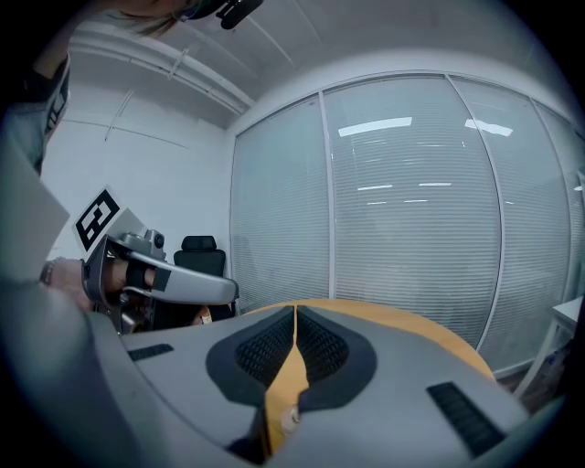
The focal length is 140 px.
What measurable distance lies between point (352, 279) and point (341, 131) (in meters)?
0.99

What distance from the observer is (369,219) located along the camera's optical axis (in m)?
0.73

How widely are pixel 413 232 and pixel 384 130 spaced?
64.8 cm

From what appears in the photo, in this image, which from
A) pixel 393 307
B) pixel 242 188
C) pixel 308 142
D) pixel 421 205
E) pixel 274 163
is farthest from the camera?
pixel 242 188

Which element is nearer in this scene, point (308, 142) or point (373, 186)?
point (373, 186)

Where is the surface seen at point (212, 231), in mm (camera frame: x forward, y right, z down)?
(1439, -942, -64)

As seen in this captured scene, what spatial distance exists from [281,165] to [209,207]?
967 millimetres

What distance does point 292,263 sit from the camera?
1.01 metres

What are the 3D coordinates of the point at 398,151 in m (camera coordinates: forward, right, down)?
(0.617, 0.603, -0.504)

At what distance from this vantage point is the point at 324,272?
88.6 cm

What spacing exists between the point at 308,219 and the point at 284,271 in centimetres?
43.9

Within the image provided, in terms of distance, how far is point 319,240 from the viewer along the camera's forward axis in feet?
2.95

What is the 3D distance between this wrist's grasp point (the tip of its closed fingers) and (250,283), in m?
1.29

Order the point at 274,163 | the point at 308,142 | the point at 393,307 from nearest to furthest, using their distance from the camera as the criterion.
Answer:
the point at 393,307 < the point at 308,142 < the point at 274,163

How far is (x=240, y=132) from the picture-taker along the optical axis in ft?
4.28

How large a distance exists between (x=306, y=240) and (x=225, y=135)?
1.81 meters

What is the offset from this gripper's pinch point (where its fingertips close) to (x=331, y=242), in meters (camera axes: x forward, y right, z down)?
(0.742, 0.236, -0.019)

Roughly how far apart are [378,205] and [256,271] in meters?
1.09

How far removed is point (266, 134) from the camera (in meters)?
1.12

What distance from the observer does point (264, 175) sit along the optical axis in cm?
113.1

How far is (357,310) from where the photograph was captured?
0.64 metres

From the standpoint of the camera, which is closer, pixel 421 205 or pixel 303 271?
pixel 421 205

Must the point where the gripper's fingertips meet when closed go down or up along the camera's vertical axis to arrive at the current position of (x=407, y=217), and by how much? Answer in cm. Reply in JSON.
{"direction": "up", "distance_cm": 16.3}

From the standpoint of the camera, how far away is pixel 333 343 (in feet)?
0.21

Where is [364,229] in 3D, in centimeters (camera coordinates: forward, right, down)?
(75.3, 40.4, -4.3)

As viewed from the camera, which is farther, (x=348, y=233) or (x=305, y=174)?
(x=305, y=174)

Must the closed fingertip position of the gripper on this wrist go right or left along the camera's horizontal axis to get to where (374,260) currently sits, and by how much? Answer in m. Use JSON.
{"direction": "right", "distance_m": 0.464}
